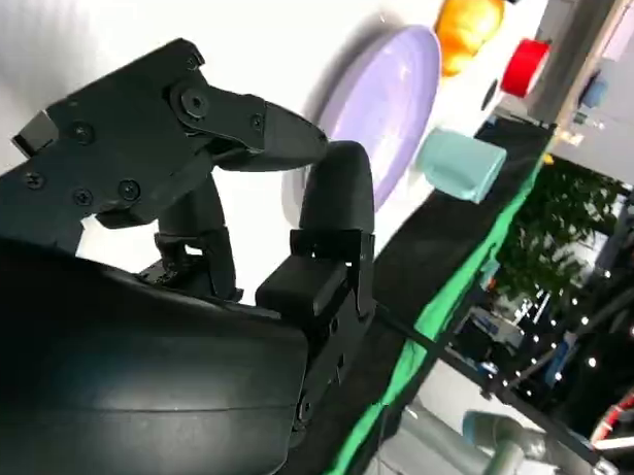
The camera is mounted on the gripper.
The distance from the camera to the surface at (464, 157) is fifty-two centimetres.
Subtracting the depth of the surface at (181, 10) from that of the surface at (610, 285) gives four hundred fifty-nine centimetres.
In this photo, of the surface at (242, 193) and the surface at (605, 239), the one closer to the camera is the surface at (242, 193).
In this image, the depth of the surface at (544, 100) is roughly one hundred ninety-five centimetres.
distance from the surface at (242, 193) to the surface at (610, 285) is roughly five hundred seventy-four centimetres
